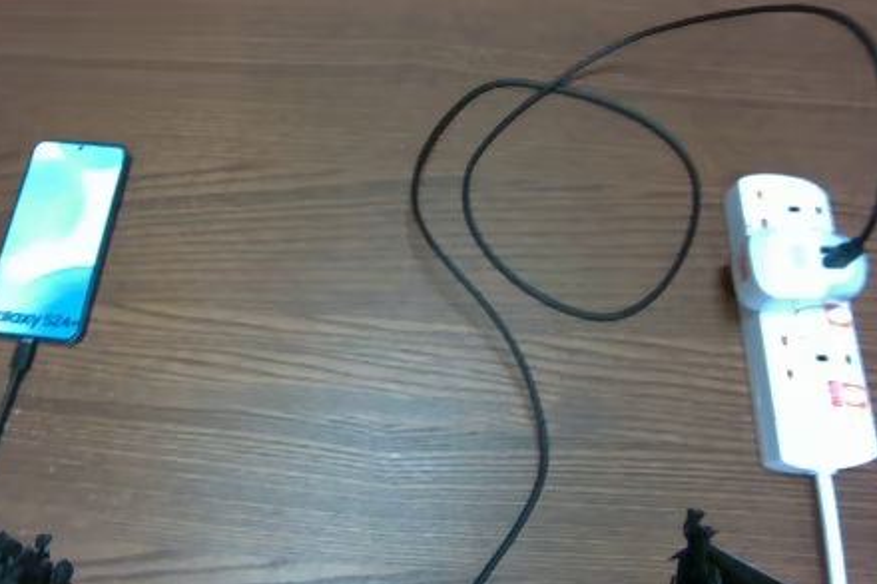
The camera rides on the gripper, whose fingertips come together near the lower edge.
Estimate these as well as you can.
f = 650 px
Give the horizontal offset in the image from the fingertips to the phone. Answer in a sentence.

The arm's lateral step to align the jaws with the phone is 23 centimetres left.

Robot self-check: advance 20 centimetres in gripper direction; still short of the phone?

Yes

